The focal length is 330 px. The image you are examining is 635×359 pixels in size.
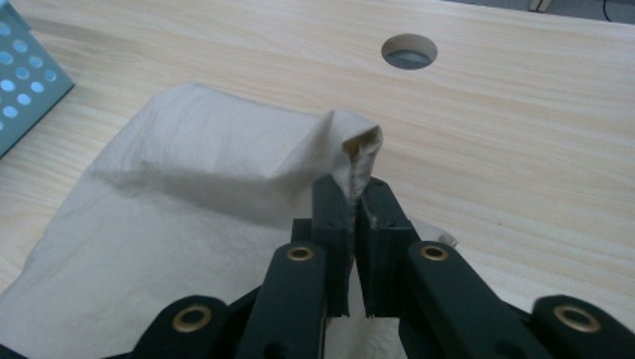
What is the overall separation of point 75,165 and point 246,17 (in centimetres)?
21.9

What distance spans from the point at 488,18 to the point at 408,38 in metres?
0.081

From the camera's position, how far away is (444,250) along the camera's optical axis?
72mm

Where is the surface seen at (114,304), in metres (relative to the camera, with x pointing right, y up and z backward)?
(-0.124, -0.077, -0.198)

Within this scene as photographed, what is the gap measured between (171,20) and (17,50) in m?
0.144

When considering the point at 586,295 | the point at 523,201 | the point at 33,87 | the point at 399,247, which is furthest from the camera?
the point at 33,87

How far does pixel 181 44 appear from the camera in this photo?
332 mm

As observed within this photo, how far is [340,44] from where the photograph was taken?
1.015 ft

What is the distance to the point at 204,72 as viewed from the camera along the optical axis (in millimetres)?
307

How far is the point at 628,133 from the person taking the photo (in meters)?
0.231

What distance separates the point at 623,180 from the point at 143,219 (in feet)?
1.063

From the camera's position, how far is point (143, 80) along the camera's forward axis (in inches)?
12.18

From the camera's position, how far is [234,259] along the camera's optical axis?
198mm

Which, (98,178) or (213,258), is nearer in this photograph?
(213,258)

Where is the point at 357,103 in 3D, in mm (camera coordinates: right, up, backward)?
(33, 62, -268)

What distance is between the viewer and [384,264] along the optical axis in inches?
3.01

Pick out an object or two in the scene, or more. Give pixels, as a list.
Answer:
- raised cloth (186, 186)

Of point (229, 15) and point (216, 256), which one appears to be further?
point (229, 15)
